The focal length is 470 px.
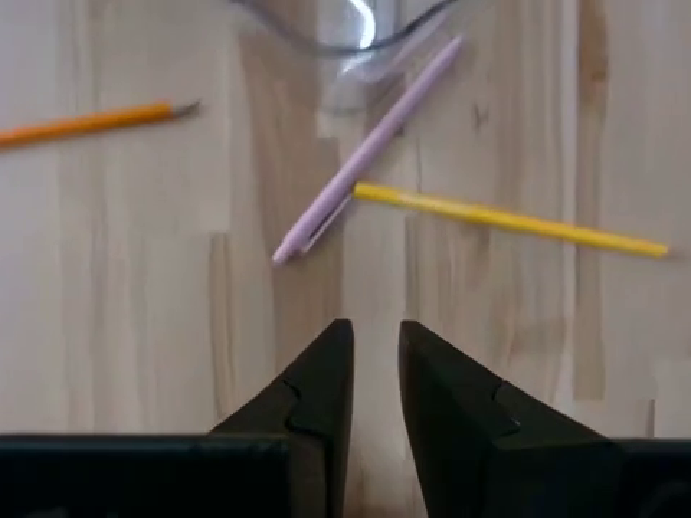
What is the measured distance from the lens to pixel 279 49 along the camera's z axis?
235 mm

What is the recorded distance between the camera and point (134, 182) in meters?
0.236

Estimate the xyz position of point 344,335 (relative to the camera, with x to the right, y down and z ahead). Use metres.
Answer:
(0.000, 0.016, 0.094)

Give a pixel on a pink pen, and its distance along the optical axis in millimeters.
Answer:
(366, 151), 235 millimeters

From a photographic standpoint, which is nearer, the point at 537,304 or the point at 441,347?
the point at 441,347

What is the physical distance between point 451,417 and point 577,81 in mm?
228

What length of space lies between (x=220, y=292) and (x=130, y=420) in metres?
0.083

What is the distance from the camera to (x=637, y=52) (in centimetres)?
23.8

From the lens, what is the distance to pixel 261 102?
0.236 m

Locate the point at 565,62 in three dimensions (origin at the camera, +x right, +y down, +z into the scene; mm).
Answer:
(112, -100, 238)

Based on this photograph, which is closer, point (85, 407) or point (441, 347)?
point (441, 347)

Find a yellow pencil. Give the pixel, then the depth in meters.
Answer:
(508, 220), 0.237 meters

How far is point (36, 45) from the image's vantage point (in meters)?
0.232

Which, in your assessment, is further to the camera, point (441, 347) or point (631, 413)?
point (631, 413)

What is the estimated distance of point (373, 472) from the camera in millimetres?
244

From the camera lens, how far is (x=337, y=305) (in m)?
0.241

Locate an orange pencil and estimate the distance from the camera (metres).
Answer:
(20, 135), 0.233 metres

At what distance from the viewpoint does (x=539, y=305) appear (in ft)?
0.796

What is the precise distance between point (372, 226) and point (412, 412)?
0.510ft

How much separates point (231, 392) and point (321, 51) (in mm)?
181
